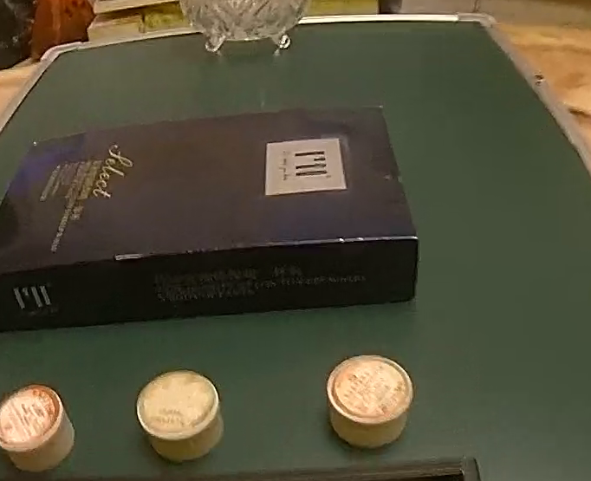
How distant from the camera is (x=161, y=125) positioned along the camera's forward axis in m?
0.48

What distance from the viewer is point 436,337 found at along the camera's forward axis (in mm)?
359

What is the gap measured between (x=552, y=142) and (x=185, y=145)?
309 mm

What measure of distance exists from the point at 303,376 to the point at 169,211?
5.15 inches

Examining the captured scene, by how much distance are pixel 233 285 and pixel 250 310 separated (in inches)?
0.85

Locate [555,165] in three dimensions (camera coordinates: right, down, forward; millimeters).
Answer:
(211, -68, 501)

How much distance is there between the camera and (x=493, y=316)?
0.37 m

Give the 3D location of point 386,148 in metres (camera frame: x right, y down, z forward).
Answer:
(0.060, -0.063, 0.430)

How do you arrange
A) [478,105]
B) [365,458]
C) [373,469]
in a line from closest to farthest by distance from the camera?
1. [373,469]
2. [365,458]
3. [478,105]

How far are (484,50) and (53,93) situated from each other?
48.3 cm

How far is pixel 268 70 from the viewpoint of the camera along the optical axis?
67.1cm

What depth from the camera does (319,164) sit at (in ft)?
1.37

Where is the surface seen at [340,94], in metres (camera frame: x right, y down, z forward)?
(0.042, -0.142, 0.612)

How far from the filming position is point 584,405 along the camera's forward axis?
0.31m

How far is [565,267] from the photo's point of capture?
1.315 ft

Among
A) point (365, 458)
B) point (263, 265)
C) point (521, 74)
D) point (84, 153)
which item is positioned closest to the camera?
point (365, 458)

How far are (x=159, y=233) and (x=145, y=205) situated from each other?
0.107 ft

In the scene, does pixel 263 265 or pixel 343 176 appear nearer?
pixel 263 265

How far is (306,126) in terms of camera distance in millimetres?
460

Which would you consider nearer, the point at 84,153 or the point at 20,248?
the point at 20,248

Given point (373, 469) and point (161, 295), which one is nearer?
point (373, 469)

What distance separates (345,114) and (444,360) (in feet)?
0.68

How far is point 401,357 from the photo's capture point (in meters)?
0.35
